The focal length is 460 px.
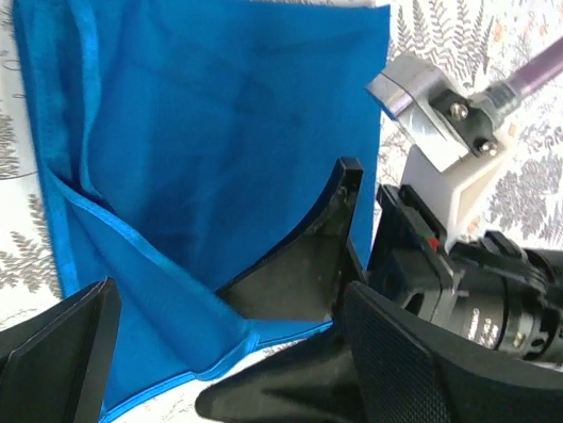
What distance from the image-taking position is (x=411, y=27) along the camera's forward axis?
1.187ft

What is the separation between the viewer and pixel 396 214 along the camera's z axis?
0.209m

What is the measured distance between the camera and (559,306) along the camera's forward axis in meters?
0.208

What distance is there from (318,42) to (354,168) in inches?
4.25

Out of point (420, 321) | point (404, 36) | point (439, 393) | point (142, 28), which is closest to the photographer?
point (439, 393)

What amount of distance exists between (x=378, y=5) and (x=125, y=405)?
0.321m

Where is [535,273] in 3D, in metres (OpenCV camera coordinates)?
(0.112, 0.028, 0.214)

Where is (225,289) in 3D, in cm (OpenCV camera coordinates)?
(-3.4, 4.6, 26.6)

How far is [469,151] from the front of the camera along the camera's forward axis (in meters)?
0.181

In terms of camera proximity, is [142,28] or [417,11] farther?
[417,11]

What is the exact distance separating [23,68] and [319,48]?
0.589 ft

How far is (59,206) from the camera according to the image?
0.748 ft

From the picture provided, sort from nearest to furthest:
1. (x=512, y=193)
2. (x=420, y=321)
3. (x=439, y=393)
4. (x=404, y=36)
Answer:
1. (x=439, y=393)
2. (x=420, y=321)
3. (x=404, y=36)
4. (x=512, y=193)

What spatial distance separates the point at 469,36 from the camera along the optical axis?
1.343 feet

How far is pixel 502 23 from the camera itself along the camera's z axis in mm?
435

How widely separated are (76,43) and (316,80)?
0.514 feet

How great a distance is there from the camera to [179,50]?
0.250 metres

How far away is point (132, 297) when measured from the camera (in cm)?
26.3

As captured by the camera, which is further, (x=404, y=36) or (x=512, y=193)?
(x=512, y=193)

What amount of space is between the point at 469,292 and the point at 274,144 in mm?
155

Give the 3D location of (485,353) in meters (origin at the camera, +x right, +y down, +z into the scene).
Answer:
(0.039, 0.027, 0.090)

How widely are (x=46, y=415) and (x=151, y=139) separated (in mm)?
187

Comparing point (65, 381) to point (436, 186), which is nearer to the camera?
point (65, 381)
